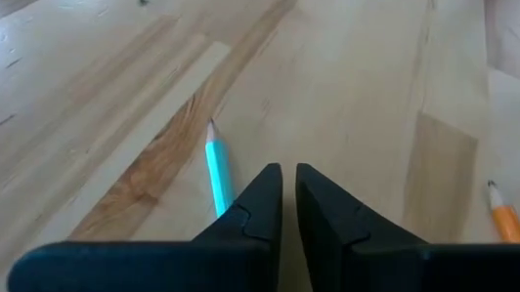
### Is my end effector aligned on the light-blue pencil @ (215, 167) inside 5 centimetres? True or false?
True

